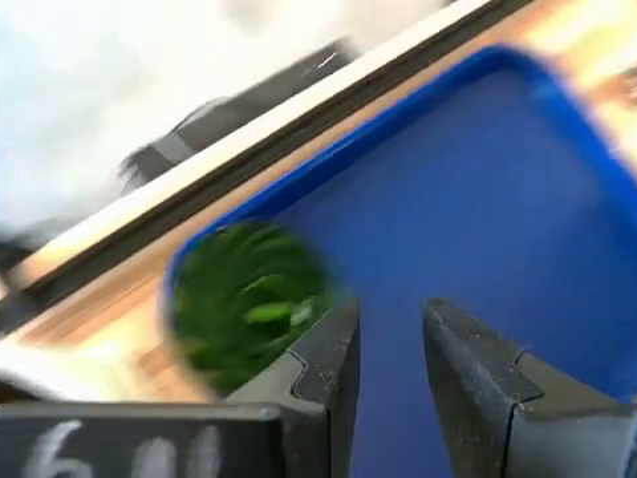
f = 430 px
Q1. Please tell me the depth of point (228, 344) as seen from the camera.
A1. roughly 36 centimeters

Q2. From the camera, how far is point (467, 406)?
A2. roughly 7 centimeters

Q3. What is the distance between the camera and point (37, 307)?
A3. roughly 36 centimeters

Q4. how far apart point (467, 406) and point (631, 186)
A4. roughly 47 centimeters

